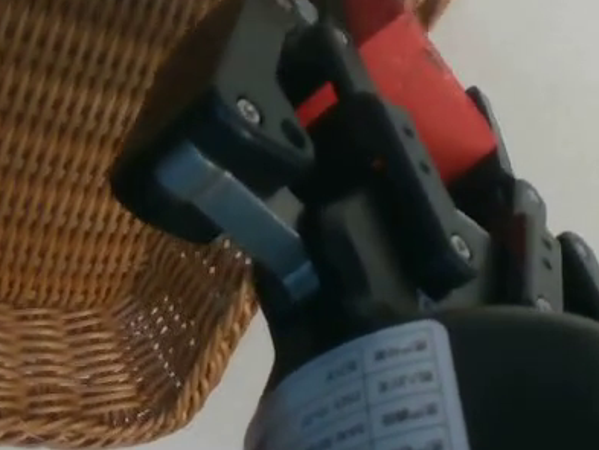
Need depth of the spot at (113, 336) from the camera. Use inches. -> It's about 16.6 inches away.
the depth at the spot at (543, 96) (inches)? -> Approximately 16.6 inches.
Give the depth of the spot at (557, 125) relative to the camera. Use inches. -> 17.2 inches or so.
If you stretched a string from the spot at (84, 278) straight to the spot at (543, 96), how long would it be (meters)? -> approx 0.221 meters
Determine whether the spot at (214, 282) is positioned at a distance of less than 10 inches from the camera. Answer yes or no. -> No
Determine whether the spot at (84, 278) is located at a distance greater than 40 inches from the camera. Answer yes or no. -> No
